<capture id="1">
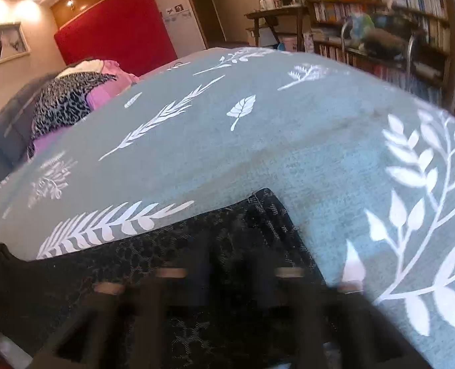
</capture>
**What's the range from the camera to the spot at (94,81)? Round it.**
About 95 cm from the camera.

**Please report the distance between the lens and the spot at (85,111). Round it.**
It's about 86 cm away.

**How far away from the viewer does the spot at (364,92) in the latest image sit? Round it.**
Maybe 24 cm.

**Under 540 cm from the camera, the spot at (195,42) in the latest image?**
yes

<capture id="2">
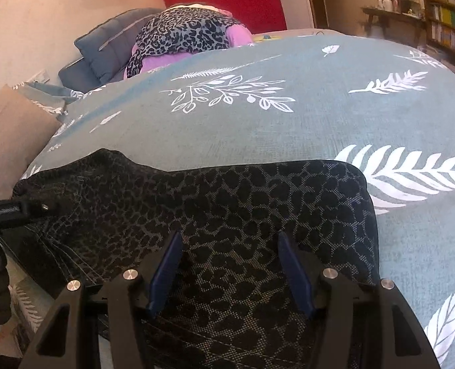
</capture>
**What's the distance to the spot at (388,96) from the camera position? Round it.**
25 cm.

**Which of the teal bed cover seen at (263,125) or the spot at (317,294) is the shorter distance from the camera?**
The spot at (317,294), it seems.

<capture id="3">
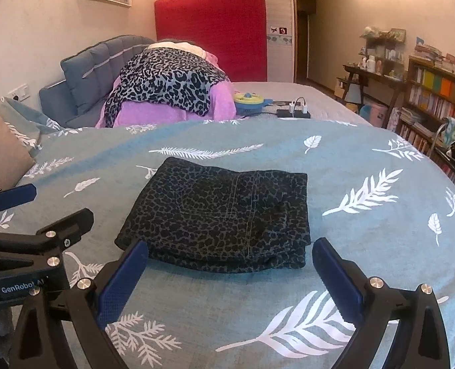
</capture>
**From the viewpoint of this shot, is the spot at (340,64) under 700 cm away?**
yes

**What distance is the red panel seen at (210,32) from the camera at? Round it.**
Close to 256 cm.

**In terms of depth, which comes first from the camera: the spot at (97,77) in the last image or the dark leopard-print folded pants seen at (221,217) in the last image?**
The dark leopard-print folded pants seen at (221,217) in the last image is closest.

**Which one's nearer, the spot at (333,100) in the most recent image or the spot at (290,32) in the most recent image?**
Closer: the spot at (333,100) in the most recent image

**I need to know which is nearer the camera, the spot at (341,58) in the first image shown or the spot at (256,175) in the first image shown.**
Should be the spot at (256,175) in the first image shown.

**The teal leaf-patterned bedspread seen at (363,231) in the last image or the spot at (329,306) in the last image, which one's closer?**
Pretty sure it's the spot at (329,306) in the last image.

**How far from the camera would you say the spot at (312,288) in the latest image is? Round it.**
Approximately 24 cm.

